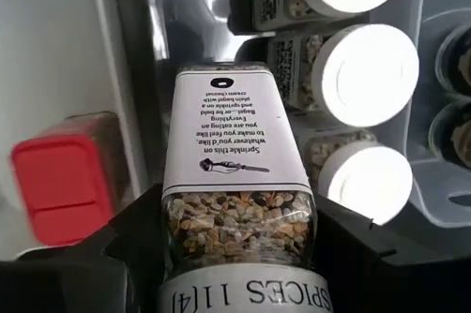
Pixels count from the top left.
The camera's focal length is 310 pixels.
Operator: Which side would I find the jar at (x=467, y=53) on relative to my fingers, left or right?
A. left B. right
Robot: B.
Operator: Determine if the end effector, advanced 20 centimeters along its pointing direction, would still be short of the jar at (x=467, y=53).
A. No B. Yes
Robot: A.
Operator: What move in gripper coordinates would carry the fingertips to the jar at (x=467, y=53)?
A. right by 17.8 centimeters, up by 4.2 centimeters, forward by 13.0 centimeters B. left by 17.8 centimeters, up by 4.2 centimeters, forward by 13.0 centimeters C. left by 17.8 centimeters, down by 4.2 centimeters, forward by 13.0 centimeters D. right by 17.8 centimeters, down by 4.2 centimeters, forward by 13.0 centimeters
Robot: A.
